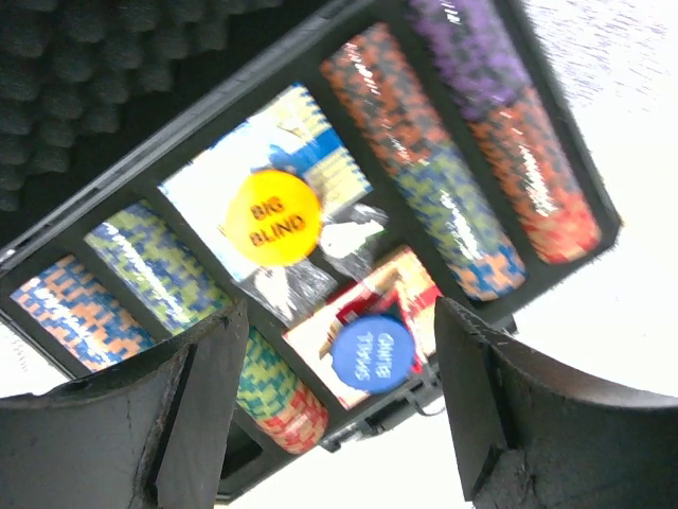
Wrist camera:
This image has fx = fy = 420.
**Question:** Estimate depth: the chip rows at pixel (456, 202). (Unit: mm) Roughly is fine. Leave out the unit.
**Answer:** 223

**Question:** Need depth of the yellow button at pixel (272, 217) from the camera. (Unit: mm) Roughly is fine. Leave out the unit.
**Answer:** 208

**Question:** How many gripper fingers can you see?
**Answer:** There are two gripper fingers in view.

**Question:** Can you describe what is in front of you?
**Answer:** An open black case sits at an angle on a white surface, with rows of colourful poker chips in its slots. Its middle compartments hold card decks and two round blind buttons, and part of the lid's dark bumpy foam lining is visible. Two dark gripper fingers reach in from the bottom of the view.

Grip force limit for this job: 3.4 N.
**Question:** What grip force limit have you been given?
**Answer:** The grip force limit is 3.4 N.

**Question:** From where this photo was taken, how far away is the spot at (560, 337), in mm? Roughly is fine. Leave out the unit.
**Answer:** 342

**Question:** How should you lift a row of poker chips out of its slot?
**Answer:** Grip gently, keeping the stack together.

